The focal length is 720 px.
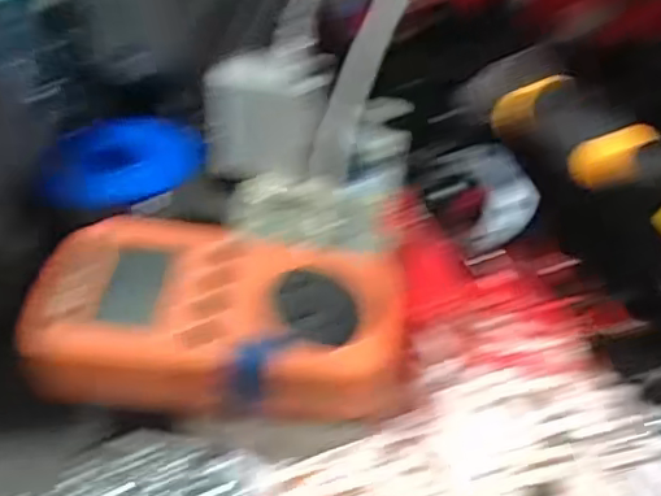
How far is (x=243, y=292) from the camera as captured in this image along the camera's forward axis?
281 mm

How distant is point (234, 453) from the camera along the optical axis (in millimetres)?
300

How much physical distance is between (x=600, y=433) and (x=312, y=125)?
8.49 inches

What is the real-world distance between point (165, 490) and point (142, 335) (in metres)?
0.07

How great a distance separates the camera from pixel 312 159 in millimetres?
402

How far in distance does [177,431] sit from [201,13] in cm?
23.0

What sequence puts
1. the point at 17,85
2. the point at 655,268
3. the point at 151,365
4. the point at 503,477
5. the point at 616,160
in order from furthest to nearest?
the point at 655,268 > the point at 17,85 > the point at 503,477 > the point at 151,365 > the point at 616,160

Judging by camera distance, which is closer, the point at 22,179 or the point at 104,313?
the point at 104,313

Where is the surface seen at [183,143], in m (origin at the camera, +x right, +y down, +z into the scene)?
(-0.075, -0.054, 0.375)

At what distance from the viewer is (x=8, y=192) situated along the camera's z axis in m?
0.33

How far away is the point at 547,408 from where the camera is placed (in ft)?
1.00

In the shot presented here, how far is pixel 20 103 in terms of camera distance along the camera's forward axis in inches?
12.77

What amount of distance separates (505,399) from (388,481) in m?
0.07

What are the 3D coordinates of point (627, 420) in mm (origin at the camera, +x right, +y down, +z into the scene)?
(130, 75, 311)

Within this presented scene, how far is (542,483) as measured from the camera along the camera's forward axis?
0.28m

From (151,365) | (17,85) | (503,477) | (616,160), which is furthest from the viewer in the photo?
(17,85)

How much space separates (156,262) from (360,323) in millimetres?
85

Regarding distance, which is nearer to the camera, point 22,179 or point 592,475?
point 592,475

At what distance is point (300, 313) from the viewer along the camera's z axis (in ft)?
0.90

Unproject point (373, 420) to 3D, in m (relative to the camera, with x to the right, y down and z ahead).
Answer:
(0.017, 0.069, 0.288)

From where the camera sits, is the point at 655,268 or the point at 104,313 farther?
the point at 655,268

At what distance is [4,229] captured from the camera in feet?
1.10
